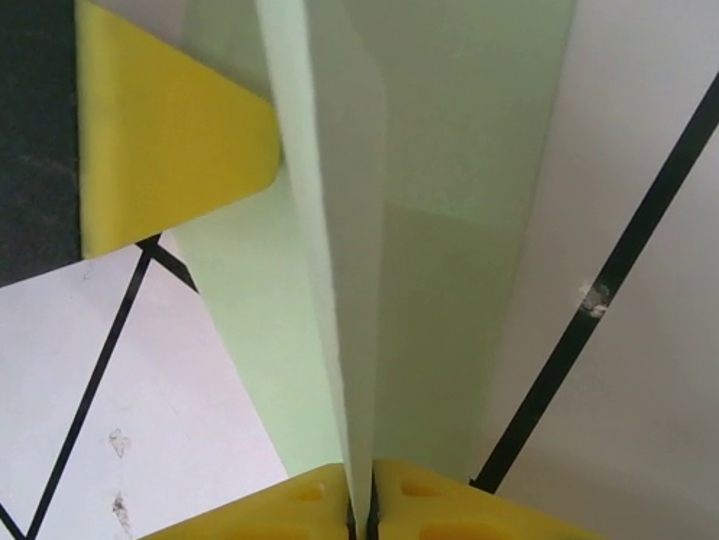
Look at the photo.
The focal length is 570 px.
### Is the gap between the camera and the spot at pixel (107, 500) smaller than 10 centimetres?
no

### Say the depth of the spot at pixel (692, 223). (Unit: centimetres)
9.1 centimetres

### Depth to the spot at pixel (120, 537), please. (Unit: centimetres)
14.7 centimetres

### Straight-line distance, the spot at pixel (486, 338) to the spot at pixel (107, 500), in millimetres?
112 millimetres

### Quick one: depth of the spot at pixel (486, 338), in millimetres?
106 millimetres

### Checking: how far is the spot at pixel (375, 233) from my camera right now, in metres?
0.114 metres

